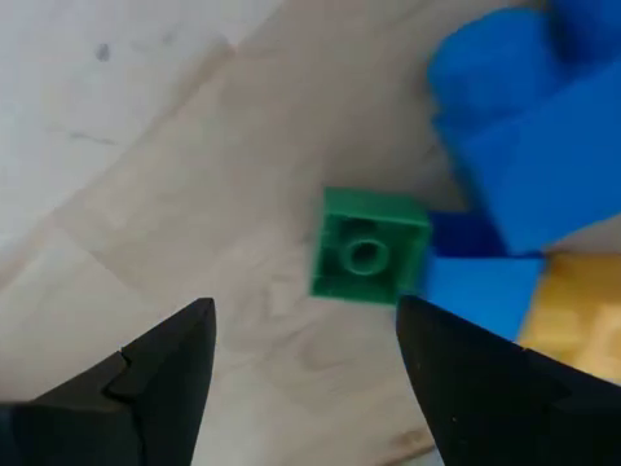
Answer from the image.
### Shifting my gaze from the small green brick @ (368, 246) to the yellow brick @ (611, 329) in this shot, do my eyes move left or right?
right

### For an arm entering from the left edge of the camera's view, which of the small green brick @ (368, 246) or the yellow brick @ (611, 329) is first in line?
the small green brick

